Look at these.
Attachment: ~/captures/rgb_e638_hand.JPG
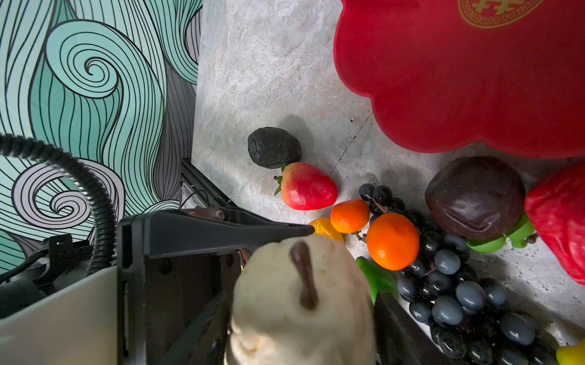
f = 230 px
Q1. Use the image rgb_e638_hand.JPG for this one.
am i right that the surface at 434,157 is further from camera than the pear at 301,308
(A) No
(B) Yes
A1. B

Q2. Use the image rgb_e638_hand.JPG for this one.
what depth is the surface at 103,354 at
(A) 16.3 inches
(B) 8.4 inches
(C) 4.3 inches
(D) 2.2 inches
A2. C

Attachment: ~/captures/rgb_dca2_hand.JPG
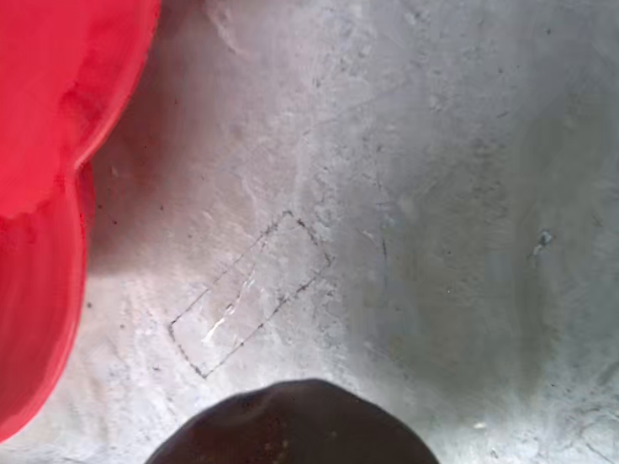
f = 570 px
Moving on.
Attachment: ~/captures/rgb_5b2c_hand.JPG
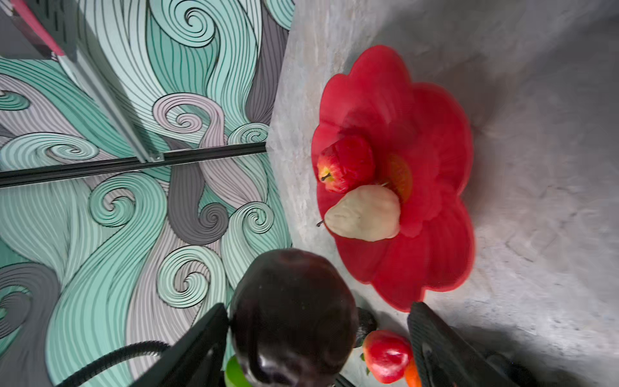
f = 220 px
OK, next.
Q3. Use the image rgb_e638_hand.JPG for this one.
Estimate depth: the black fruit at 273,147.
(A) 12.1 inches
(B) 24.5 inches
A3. A

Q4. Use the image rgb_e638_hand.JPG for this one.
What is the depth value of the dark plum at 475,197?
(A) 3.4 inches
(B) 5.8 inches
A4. B

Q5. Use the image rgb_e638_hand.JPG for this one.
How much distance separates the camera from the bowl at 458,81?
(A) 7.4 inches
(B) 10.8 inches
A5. A

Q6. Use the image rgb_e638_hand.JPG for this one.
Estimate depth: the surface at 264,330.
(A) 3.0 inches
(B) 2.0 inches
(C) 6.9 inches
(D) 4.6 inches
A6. A

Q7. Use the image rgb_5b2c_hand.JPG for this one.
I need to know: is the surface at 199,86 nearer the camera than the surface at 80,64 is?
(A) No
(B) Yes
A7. A

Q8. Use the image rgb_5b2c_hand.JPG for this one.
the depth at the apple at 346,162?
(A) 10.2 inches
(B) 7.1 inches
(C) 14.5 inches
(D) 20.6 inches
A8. A

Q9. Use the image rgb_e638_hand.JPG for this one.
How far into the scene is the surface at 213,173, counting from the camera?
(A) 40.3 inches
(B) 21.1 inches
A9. B

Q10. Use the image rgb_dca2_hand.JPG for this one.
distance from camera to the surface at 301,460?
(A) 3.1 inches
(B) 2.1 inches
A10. A

